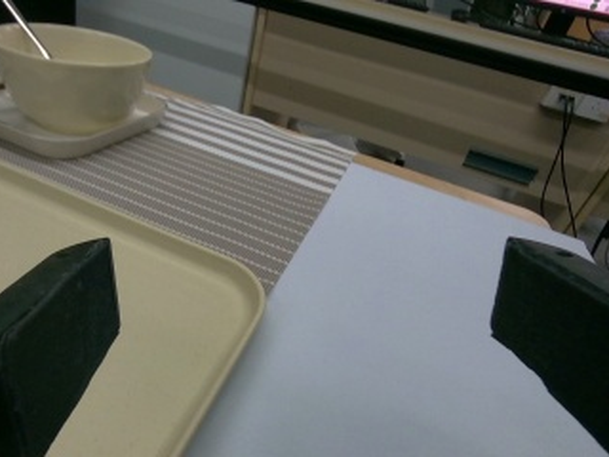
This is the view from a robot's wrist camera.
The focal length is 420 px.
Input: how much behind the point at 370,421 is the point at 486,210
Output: 22.9 cm
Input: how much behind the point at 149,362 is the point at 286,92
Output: 130.4 cm
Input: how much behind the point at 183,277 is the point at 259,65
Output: 123.4 cm
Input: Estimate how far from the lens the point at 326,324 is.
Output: 22.2 cm
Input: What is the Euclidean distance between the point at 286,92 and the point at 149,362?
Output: 141.3 cm
